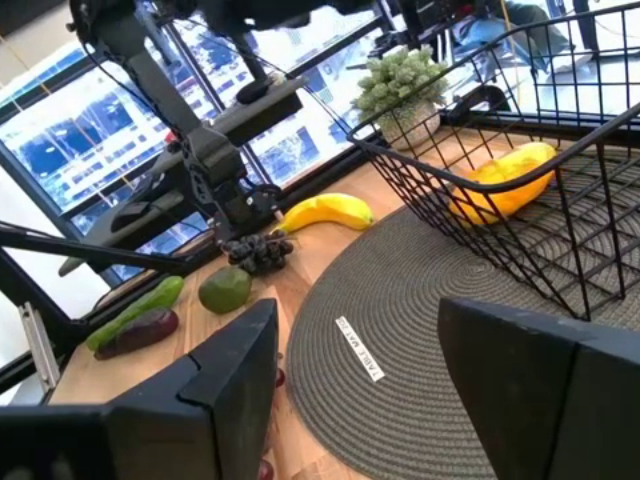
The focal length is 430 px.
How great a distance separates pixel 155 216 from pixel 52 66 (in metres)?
2.542

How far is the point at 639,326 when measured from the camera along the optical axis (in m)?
0.253

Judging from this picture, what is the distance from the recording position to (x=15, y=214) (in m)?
2.790

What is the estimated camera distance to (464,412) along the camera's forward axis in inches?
10.45

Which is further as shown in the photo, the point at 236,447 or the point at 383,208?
the point at 383,208

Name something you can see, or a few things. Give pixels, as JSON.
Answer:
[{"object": "basket", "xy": [579, 200]}]

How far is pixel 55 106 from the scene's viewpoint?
288.7 cm

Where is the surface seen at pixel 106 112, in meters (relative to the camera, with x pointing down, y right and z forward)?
(-0.875, -1.471, 2.968)

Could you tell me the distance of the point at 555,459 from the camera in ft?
0.208

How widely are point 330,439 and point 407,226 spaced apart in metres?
0.267

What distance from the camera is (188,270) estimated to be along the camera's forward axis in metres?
0.743

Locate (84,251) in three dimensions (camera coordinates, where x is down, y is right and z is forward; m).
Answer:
(0.019, -0.384, 0.704)

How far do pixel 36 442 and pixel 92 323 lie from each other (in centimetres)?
79.9

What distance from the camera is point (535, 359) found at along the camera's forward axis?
6.7 cm

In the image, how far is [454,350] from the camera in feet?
0.312

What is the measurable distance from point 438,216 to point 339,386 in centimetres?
19.6

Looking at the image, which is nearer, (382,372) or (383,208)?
(382,372)

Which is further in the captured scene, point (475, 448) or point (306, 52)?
point (306, 52)
